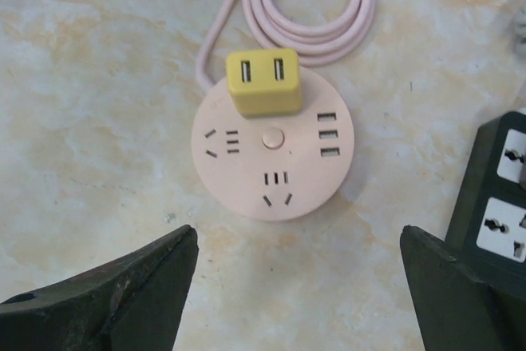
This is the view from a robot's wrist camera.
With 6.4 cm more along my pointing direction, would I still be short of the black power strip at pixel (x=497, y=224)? no
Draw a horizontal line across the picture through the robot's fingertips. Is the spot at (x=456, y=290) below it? yes
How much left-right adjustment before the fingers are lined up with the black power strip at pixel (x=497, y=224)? 12.7 cm right
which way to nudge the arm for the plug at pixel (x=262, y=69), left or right left
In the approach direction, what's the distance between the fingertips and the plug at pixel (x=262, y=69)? about 8.8 cm
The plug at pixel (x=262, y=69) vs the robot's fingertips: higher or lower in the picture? higher
